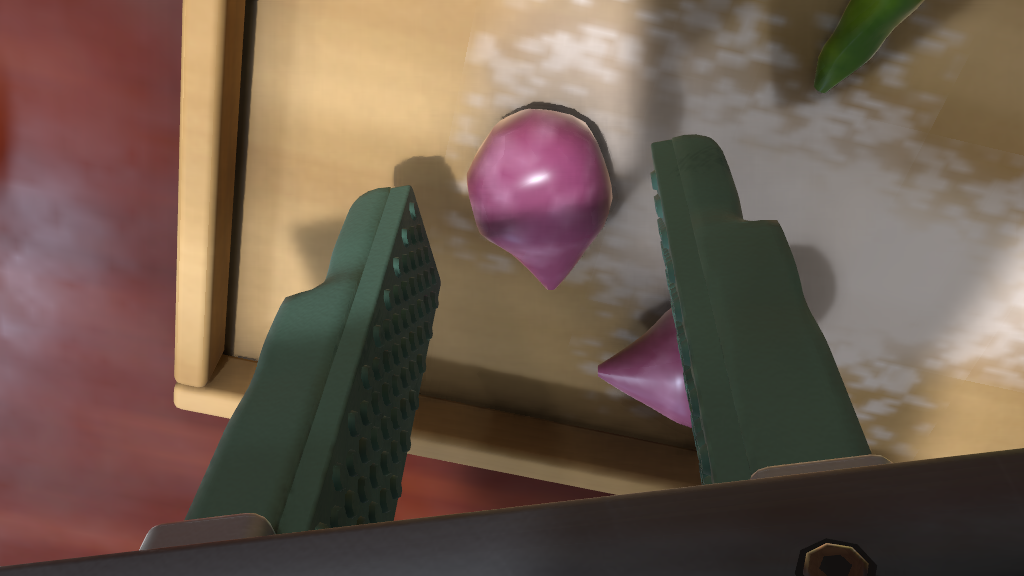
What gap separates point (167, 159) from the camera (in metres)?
0.181

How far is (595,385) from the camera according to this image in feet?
0.658

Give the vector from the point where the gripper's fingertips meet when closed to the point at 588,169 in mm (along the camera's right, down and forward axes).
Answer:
(8, -8, 0)

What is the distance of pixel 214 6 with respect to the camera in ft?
0.471

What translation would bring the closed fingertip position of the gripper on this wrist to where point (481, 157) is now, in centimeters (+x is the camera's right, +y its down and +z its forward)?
(-1.0, -1.0, 0.4)

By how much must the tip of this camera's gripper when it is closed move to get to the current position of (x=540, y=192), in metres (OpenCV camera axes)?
(0.000, -0.004, -0.001)

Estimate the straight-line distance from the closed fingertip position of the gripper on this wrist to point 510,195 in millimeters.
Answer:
6

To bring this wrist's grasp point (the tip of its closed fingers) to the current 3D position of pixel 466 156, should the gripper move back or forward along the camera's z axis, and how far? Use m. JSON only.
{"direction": "forward", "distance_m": 0.019}

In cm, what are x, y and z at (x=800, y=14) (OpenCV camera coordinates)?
(4.8, -4.6, 15.4)

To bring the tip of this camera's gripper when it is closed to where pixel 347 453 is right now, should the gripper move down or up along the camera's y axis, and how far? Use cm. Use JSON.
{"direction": "down", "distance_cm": 3.0}

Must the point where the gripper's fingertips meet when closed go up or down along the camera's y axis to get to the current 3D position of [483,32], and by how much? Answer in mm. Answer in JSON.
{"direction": "up", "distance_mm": 32}

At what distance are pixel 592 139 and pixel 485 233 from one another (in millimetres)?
24

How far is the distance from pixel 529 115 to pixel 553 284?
0.109 feet

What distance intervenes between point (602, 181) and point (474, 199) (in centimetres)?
2.2

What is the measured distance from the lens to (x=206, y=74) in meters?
0.150

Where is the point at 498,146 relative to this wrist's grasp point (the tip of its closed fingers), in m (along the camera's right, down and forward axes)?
(-0.007, -0.012, 0.001)

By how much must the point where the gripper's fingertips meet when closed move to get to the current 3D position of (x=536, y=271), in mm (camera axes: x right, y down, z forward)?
(0, 9, 16)

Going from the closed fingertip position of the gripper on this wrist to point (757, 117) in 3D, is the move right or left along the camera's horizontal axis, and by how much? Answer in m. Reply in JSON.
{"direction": "right", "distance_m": 0.039}

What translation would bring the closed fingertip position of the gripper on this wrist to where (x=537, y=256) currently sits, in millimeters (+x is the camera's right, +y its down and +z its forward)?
(0, 6, 10)

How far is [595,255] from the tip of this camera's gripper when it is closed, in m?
0.032
